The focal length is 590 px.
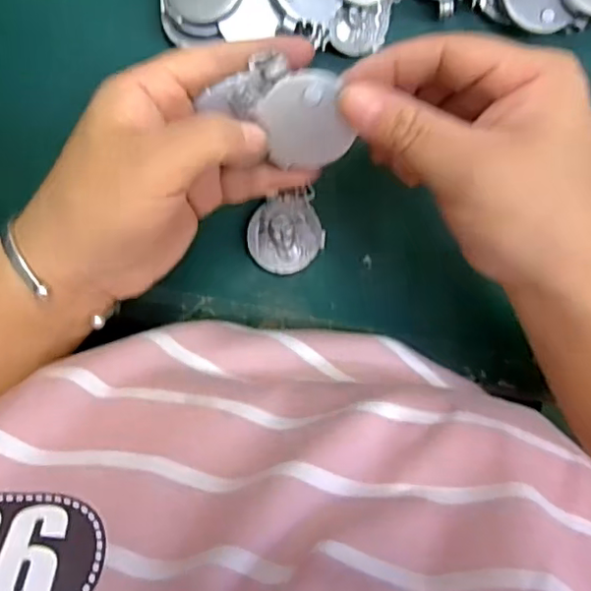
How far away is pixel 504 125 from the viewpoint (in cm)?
20.9

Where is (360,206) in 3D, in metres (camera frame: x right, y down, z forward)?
(0.032, -0.050, 0.317)

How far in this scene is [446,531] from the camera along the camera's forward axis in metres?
0.20

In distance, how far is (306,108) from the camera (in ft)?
0.73

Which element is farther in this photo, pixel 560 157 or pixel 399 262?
pixel 399 262

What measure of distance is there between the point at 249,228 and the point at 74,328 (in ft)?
0.37

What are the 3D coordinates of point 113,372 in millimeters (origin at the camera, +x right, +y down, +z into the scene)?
(-71, 28, 224)

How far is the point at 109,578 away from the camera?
0.16 metres

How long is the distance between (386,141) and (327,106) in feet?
0.09

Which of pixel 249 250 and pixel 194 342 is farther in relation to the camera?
pixel 249 250

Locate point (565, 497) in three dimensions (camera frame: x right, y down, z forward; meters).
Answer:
(0.085, 0.062, 0.222)

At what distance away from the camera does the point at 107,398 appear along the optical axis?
8.30 inches

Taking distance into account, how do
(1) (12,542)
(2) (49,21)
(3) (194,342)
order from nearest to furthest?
(1) (12,542) < (3) (194,342) < (2) (49,21)

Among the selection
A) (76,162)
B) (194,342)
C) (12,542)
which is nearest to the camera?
(12,542)

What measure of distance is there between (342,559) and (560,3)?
0.27 metres

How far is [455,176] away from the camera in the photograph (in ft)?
0.70

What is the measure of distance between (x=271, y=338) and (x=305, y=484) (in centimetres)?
8.2

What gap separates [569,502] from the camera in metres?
0.22

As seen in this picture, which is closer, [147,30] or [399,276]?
[147,30]

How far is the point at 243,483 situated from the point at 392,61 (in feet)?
0.52

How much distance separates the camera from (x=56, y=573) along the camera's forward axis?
159 millimetres

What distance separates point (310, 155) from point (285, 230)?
0.08m

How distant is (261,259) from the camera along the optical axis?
315 mm
